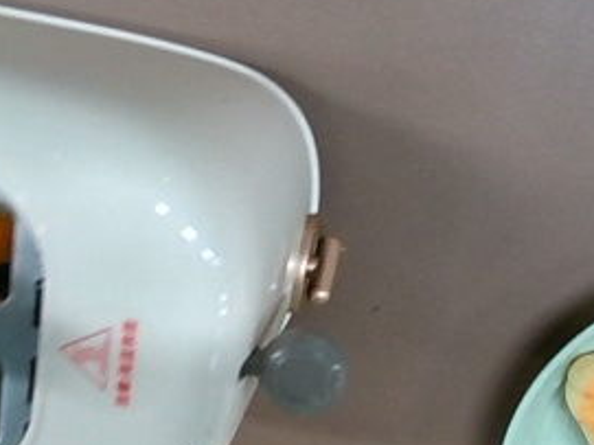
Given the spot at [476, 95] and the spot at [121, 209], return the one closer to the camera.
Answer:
the spot at [121, 209]
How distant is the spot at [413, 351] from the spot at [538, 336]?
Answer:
2 inches
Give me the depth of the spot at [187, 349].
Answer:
8 inches
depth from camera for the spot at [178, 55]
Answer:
13 inches
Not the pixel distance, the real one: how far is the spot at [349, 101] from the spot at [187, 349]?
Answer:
7 inches
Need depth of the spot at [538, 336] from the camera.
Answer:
14 inches
